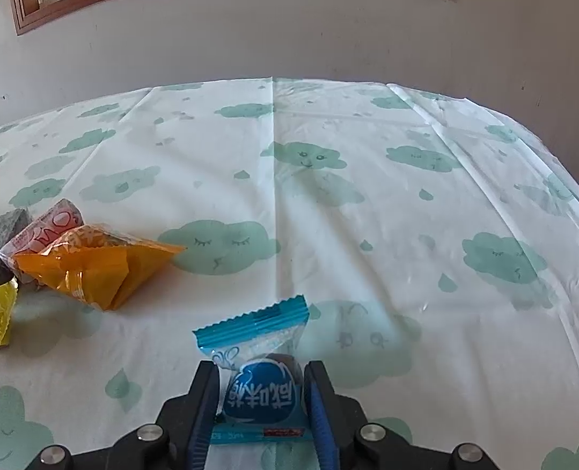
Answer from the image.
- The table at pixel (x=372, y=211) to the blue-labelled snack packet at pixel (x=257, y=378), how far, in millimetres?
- 141 mm
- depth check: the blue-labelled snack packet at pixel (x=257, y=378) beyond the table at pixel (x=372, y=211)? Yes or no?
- no
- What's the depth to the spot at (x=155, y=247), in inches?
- 5.8 in
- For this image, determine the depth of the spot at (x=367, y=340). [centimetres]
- 13.8 cm
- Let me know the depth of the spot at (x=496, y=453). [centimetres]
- 9.5 cm
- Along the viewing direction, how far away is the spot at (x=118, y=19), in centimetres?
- 84.2 cm
